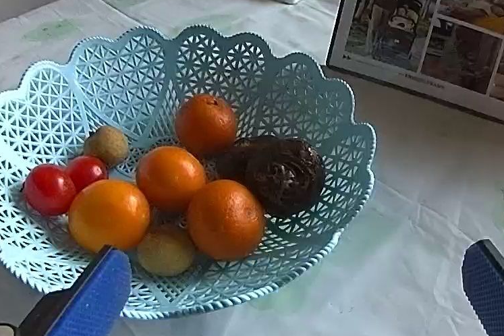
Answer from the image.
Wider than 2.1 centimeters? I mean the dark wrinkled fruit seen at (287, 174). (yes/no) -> yes
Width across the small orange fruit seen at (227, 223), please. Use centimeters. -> 3.6 centimeters
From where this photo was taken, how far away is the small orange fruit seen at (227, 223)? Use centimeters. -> 18.2 centimeters
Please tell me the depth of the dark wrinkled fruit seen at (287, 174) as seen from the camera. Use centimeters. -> 20.0 centimeters
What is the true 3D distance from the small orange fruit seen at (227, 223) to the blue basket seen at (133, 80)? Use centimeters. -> 14.6 centimeters
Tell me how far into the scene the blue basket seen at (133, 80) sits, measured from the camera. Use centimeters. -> 27.5 centimeters
